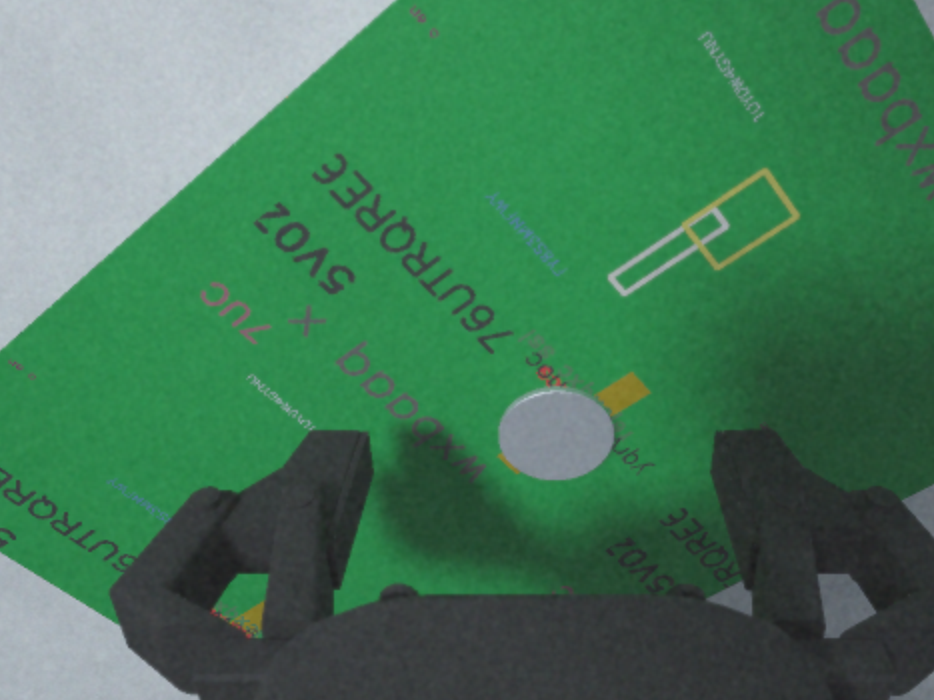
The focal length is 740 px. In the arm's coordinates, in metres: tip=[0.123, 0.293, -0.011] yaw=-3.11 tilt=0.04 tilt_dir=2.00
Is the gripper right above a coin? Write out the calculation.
Coin: at (557, 433)
Spot straight below the gripper: (539, 374)
Offset right in the image ≈ 0.004 m
Offset up in the image ≈ -0.015 m
Image right, in the arm's axes = (cos(yaw), sin(yaw)) = (cos(-3.11), sin(-3.11)) = (-1.000, -0.032)
Image up, in the arm's axes = (-sin(yaw), cos(yaw)) = (0.032, -1.000)
Move = offset right × image right + offset up × image up = 0.004 × (-1.000, -0.032) + (-0.015) × (0.032, -1.000) = (-0.004, 0.015) m
New position = tip + move = (0.123, 0.293) + (-0.004, 0.015) = (0.119, 0.308) m
Length of the move = √((-0.004)² + 0.015²) = 0.016 m
Lined up (within 0.02 m)? 0.016 < 0.02, so yes
